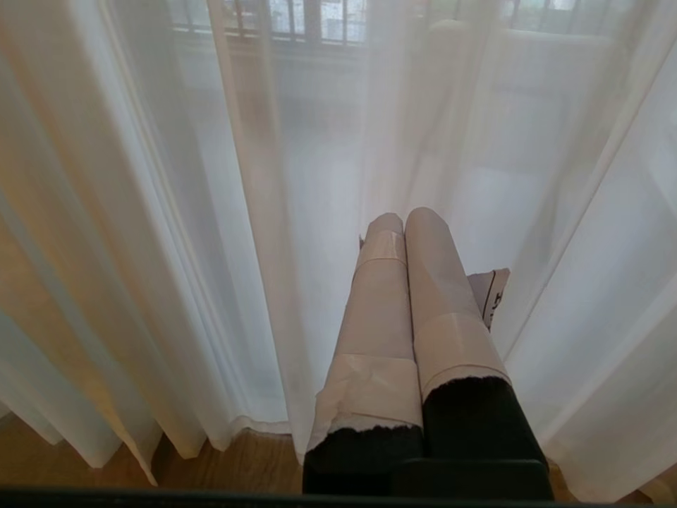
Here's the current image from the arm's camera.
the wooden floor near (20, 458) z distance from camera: 43.6 inches
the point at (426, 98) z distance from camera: 19.1 inches
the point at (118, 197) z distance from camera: 22.8 inches
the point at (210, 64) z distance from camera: 19.0 inches
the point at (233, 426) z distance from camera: 43.5 inches
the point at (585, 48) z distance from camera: 16.9 inches
